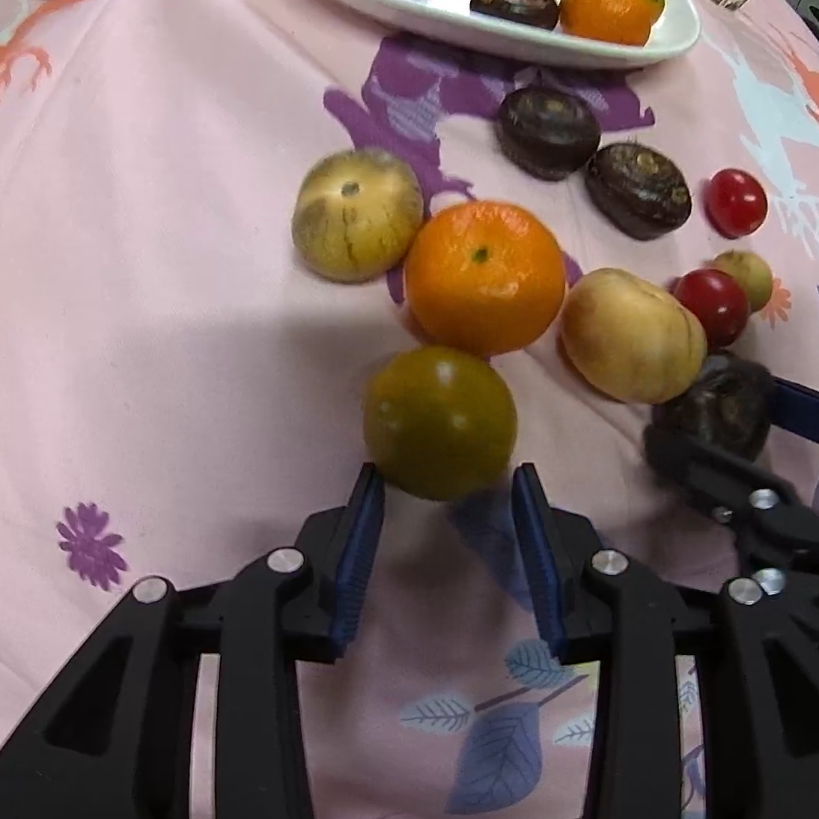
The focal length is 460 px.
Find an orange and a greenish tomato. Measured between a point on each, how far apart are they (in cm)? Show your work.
Orange: at (485, 287), depth ~ 11.3 cm
Greenish tomato: at (440, 422), depth ~ 10.3 cm
Difference in the image plane ~ 3.4 cm
Depth difference = 11.3 - 10.3 = 1.0 cm
Distance = sqrt(difference in the image plane**2 + depth difference**2) = sqrt(3.4**2 + 1.0**2) = 3.5 cm
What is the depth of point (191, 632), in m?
0.061
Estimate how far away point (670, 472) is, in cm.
13.2
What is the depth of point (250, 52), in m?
0.151
